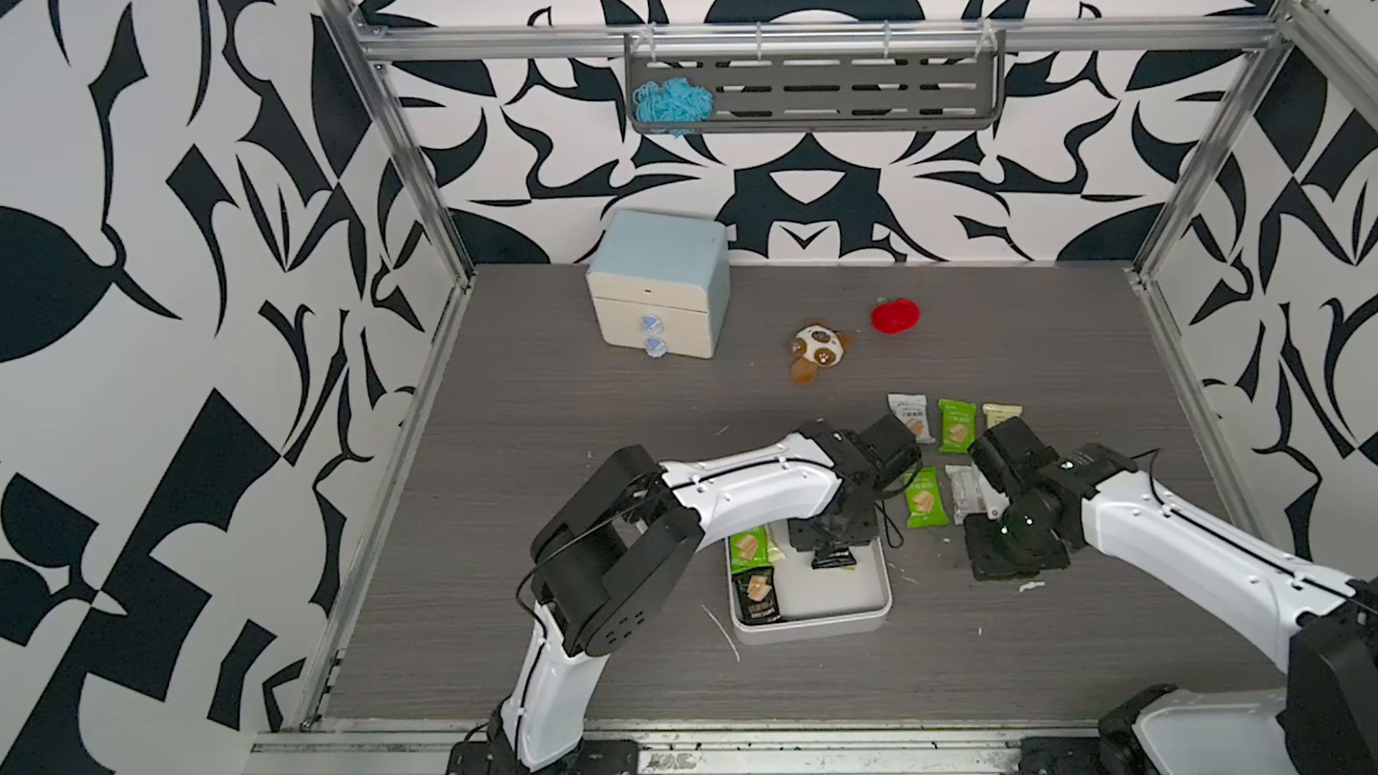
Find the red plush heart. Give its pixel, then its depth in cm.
(899, 316), 113.7 cm
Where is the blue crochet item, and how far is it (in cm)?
(677, 103), 92.1 cm
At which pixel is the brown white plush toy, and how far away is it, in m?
(817, 345), 1.082 m
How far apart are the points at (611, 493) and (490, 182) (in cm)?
77.9
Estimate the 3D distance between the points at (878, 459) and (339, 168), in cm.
77.3
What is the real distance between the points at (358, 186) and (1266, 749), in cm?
110.7
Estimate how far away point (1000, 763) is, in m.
0.766
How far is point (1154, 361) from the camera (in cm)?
111.8
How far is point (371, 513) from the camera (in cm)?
100.4
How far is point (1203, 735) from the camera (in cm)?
57.3
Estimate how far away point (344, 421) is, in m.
0.950
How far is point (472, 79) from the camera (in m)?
1.002
